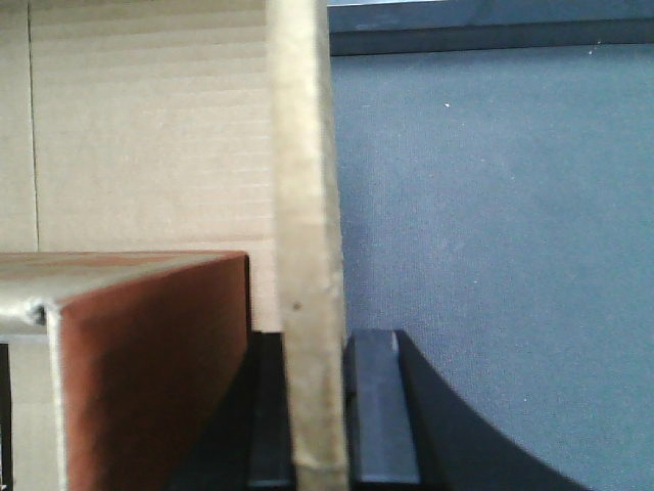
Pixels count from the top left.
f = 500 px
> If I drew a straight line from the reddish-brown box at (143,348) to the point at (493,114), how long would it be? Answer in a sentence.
A string stretched from the reddish-brown box at (143,348) to the point at (493,114) would measure 22.9 inches.
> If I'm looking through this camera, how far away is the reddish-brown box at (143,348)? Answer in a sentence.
The reddish-brown box at (143,348) sits 4.9 inches from the camera.
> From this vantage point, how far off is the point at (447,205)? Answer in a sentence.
By my estimate, the point at (447,205) is 22.3 inches from the camera.
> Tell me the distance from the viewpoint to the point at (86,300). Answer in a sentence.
The distance between the lens and the point at (86,300) is 4.0 inches.
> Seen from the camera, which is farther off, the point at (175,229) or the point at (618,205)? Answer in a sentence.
Between the point at (175,229) and the point at (618,205), the object deeper in the scene is the point at (618,205).
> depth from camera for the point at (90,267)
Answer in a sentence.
The point at (90,267) appears at a camera distance of 5.9 inches.
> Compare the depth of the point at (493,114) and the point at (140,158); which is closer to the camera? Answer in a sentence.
Looking at the point at (493,114) and the point at (140,158), the camera sits closer to the point at (140,158).
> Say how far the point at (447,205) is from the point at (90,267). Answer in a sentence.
A string stretched from the point at (447,205) to the point at (90,267) would measure 18.3 inches.
